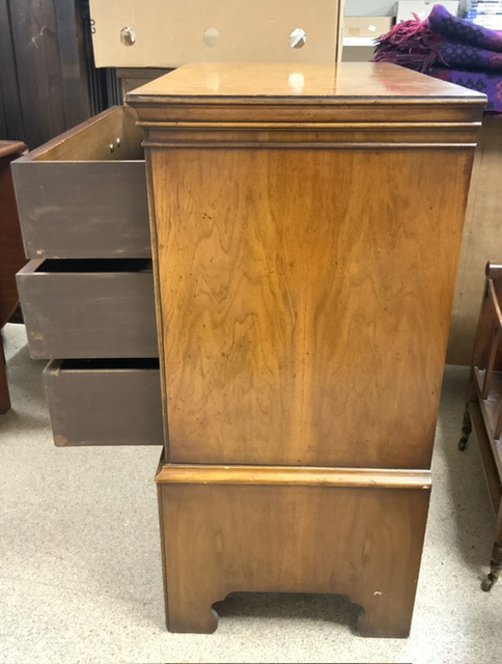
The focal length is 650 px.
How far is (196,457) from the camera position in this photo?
977mm

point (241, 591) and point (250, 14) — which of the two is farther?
point (250, 14)

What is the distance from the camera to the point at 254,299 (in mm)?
876

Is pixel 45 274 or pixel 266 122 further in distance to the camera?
pixel 45 274

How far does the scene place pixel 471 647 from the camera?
3.53ft

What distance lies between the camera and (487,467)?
1356 millimetres

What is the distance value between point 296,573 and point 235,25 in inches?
44.4

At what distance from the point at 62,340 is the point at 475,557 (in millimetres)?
892

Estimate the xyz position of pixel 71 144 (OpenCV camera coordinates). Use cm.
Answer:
(-32, -33, 115)

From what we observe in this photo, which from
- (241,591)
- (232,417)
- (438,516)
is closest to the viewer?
(232,417)

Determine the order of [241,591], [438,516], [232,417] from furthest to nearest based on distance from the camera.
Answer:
[438,516] → [241,591] → [232,417]

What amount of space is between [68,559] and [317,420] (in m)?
0.63

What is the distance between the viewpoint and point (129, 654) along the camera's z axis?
3.47 ft

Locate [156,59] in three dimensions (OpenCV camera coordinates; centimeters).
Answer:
(-21, -61, 145)

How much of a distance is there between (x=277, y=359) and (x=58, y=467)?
857mm

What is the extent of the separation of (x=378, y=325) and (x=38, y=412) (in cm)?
120

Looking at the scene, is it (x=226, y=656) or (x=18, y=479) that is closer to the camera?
(x=226, y=656)

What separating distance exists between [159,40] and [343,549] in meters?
1.12

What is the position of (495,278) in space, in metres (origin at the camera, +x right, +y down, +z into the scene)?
(0.53, -0.12, 1.40)

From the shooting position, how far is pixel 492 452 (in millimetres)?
1362

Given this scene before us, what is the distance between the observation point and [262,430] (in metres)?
0.95

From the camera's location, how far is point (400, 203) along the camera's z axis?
81 cm

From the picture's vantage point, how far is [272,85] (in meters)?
0.87
